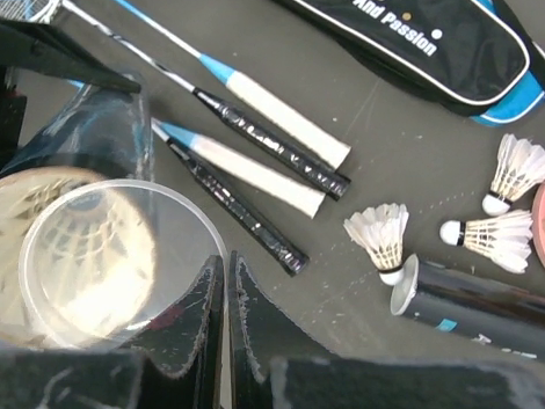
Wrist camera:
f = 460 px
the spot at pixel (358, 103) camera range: 540 mm
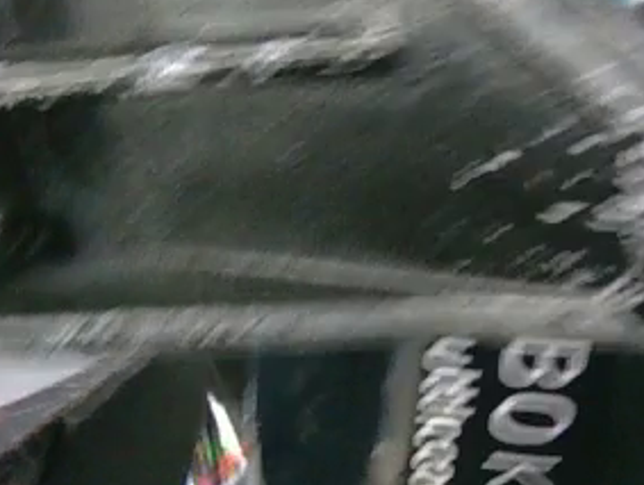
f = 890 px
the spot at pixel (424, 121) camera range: 75 mm
